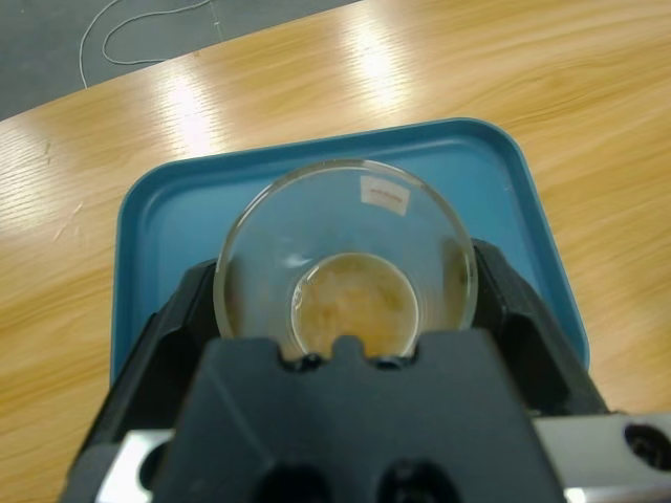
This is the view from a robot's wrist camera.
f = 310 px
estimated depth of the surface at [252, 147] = 20.5 cm
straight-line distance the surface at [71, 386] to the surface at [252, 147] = 17.5 cm
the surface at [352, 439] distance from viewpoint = 4.4 cm
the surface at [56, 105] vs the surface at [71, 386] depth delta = 5.3 cm
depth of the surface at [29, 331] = 18.0 cm
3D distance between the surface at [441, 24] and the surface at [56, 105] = 29.1 cm
